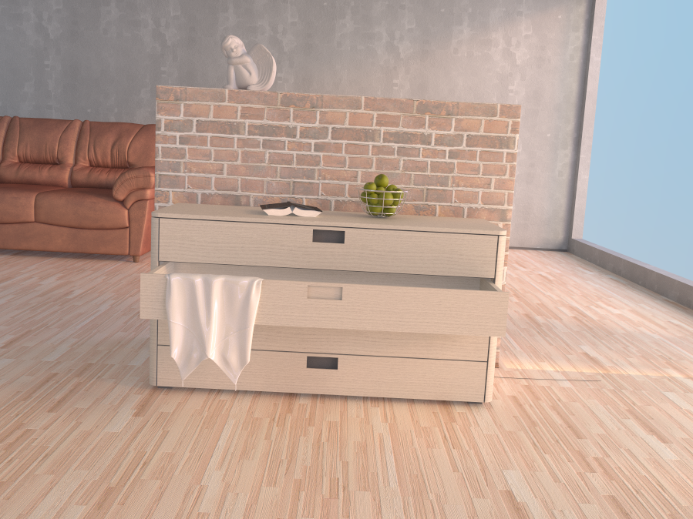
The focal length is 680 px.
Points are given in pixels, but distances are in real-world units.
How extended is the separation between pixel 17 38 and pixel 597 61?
520 centimetres

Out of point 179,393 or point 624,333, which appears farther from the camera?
point 624,333

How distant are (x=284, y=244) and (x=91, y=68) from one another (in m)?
4.72

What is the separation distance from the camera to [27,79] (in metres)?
6.15

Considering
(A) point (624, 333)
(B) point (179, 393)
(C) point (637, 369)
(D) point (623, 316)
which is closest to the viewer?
(B) point (179, 393)

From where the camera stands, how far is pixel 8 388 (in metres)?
2.29

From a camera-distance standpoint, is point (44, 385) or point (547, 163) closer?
point (44, 385)

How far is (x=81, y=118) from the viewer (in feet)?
20.4

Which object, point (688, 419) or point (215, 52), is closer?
point (688, 419)

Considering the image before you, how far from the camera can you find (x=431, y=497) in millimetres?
1730

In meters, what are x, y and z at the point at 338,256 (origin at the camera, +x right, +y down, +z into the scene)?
(-0.03, -0.01, 2.27)

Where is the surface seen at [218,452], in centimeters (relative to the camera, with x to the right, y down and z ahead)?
(-36, 54, 191)

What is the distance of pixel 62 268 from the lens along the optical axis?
4352mm

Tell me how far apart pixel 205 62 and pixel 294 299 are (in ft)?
15.2

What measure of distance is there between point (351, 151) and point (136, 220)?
2434mm

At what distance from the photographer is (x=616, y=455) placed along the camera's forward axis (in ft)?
6.67

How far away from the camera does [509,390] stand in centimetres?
255

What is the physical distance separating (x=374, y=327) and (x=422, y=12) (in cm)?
469

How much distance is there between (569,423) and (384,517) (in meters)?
0.91

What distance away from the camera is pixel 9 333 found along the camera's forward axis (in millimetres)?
2900

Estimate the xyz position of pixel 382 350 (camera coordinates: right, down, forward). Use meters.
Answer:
(0.12, 0.31, 2.32)

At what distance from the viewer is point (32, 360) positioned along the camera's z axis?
2.58 m

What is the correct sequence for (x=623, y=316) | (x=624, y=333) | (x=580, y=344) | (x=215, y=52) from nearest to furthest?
(x=580, y=344)
(x=624, y=333)
(x=623, y=316)
(x=215, y=52)
